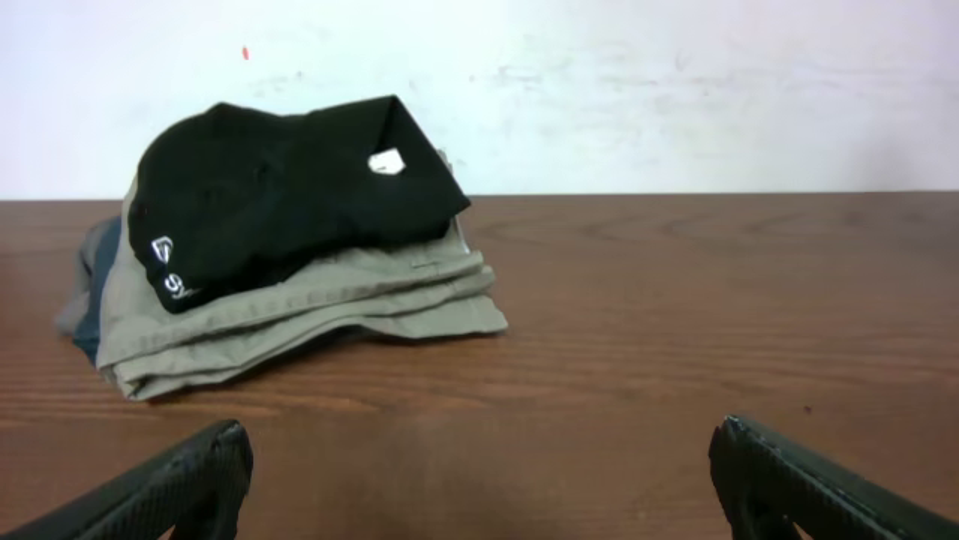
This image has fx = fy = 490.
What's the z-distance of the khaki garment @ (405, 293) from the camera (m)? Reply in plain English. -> The z-distance from the camera to the khaki garment @ (405, 293) is 0.356 meters.
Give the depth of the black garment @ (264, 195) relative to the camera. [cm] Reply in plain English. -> In this image, the depth of the black garment @ (264, 195) is roughly 33.3 centimeters.
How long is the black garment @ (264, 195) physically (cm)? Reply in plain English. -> The real-world length of the black garment @ (264, 195) comes to approximately 22.8 centimeters.
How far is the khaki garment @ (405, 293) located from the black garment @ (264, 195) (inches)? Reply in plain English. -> Measured point to point, the khaki garment @ (405, 293) and the black garment @ (264, 195) are 4.6 inches apart.
